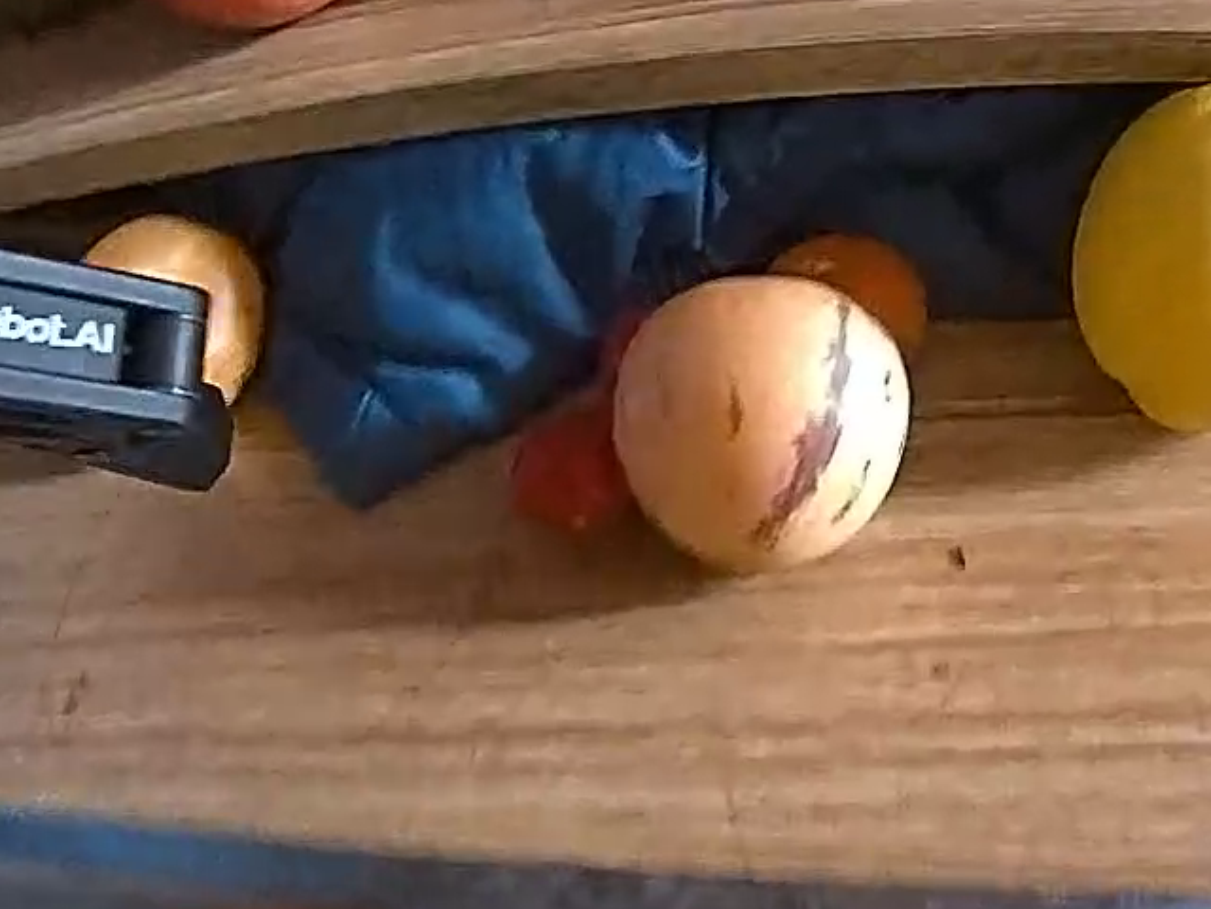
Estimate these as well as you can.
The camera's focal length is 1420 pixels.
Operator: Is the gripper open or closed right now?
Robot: Can't tell; only one finger shows
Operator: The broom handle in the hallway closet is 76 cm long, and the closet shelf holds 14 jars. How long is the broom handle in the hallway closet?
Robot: 76 cm
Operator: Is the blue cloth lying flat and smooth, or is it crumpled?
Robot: Crumpled
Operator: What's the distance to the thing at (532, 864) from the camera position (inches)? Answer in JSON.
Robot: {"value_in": 8.1}
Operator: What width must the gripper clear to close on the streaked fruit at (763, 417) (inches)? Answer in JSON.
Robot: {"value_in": 1.9}
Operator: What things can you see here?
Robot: A pale round fruit with dark streaks, several red, orange and yellow rounded items, blue cloth, a wooden surface and part of a black gripper.
